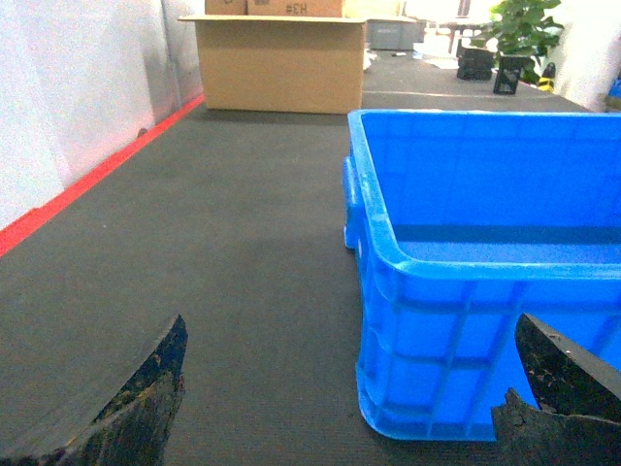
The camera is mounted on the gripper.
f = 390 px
I wonder if pixel (546, 287) is further away from the camera than pixel (16, 217). Yes or no? -> No.
Say how far pixel (16, 217) is from pixel (395, 322). (Unit: centimetres) Just the number. -> 62.3
Camera distance of pixel (411, 280), in centimetres? Just the number. -> 21.6
Compare the depth of pixel (532, 233) and pixel (395, 322); which is closer to the camera? -> pixel (395, 322)
At what distance from the camera does pixel (380, 282) appear, in centimetres? Just the number. -> 23.8
